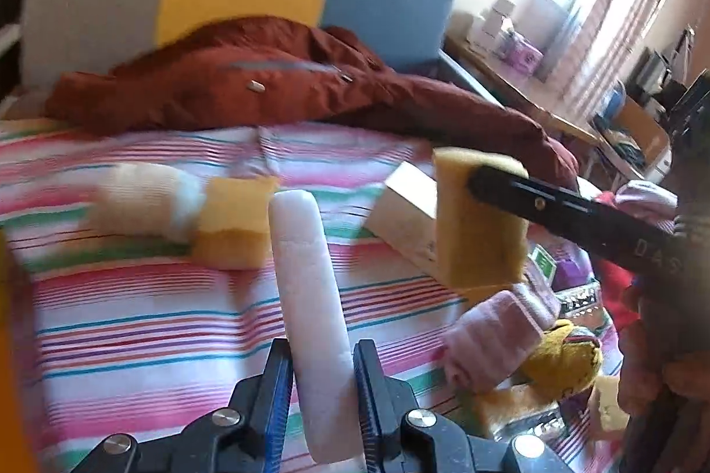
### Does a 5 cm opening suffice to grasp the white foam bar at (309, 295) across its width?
Yep.

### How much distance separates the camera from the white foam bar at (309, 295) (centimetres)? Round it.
Approximately 11 cm.

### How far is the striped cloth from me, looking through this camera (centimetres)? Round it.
Approximately 20 cm.

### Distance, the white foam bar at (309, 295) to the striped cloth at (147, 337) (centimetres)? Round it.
Approximately 14 cm.

